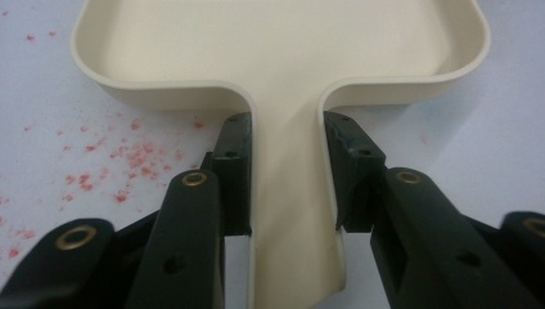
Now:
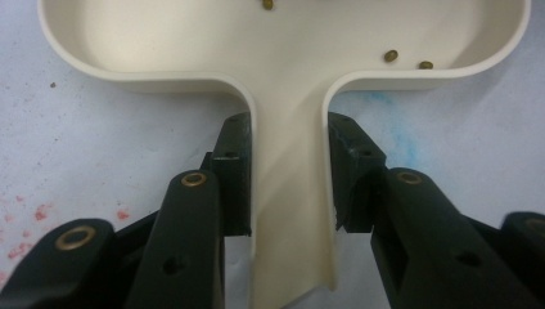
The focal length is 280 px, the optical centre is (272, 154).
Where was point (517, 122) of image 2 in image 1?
[501, 57]
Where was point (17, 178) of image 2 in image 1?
hidden
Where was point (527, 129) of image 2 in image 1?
[509, 62]
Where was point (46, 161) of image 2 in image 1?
hidden
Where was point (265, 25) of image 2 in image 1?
out of view
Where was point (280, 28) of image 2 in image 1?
out of view
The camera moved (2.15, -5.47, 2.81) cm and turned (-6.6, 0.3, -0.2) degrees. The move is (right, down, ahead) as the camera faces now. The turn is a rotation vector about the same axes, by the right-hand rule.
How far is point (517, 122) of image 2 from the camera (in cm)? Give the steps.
Match in image 1: (501, 57)
Lens distortion: small
Corrected for the turn = (501, 57) rotated by (6.6, -0.3, 0.2) degrees = (510, 21)
Shift in y = 21 - 122 = -101 px
Pixels from centre = 21 - 154 = -133 px
Depth = (focal length * move down - pixels from centre * move ahead) / shift = (280 * (-5.47) - (-133) * 2.81) / (-101) = (-1531.6 - (-373.73)) / (-101) = -1157.87 / (-101) = 11.5 cm
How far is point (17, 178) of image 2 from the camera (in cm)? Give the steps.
Match in image 1: hidden, so can't triangulate
Depth by eye ≈ 11.1 cm
